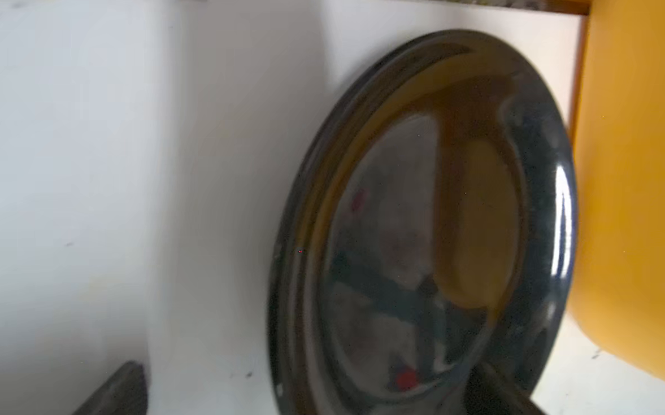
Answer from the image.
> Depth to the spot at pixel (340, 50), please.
11.5cm
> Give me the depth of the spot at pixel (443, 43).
11.4cm
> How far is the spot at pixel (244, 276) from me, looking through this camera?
11.0cm
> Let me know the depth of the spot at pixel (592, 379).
25.9cm
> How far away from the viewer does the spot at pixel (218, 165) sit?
10.0cm
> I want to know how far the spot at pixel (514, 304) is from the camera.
17.3cm
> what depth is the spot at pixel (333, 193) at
10.1cm
